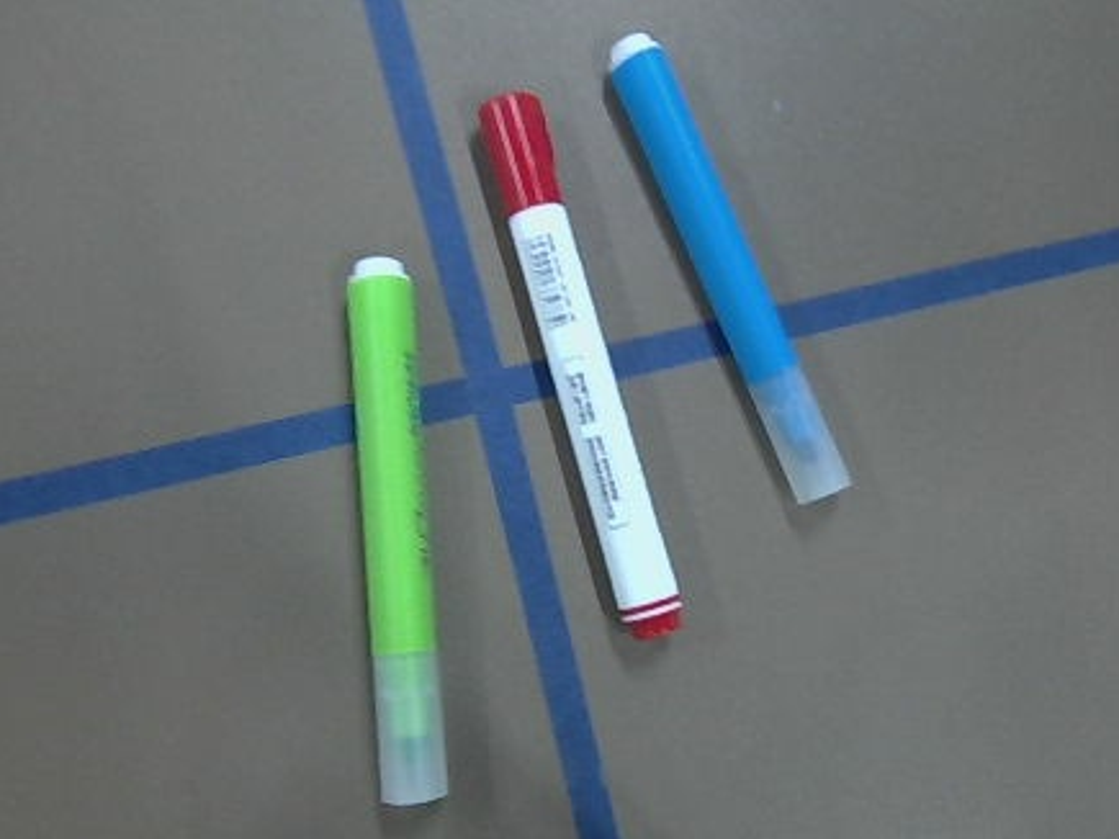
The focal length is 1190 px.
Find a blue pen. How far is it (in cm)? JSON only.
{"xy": [644, 78], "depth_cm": 31.4}
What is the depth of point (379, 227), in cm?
30.8
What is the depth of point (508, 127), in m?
0.305
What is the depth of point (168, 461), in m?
0.290
